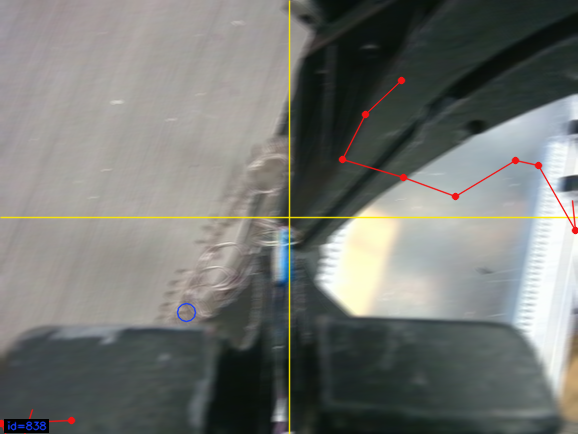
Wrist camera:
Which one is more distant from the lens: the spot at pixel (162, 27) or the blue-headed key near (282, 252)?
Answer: the spot at pixel (162, 27)
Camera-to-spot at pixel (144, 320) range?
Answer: approx. 0.405 m
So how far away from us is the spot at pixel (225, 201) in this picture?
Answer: approx. 0.441 m
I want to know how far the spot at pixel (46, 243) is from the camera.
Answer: approx. 0.378 m
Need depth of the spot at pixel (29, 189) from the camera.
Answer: approx. 0.376 m
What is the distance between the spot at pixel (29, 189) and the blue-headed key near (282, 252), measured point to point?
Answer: approx. 0.379 m
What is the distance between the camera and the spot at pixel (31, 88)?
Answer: approx. 0.382 m
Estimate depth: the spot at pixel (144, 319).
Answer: approx. 0.404 m
